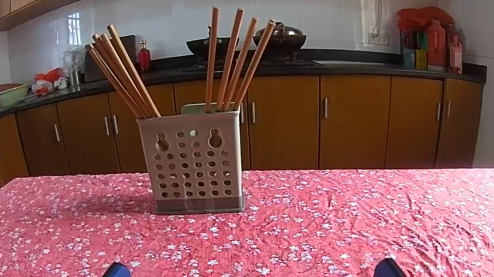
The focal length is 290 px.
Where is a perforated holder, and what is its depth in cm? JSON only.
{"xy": [192, 151], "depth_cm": 37.1}
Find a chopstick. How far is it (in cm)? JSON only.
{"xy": [247, 37], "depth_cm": 28.7}
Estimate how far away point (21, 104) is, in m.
1.455
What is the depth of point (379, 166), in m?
1.634
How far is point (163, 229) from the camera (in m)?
0.376
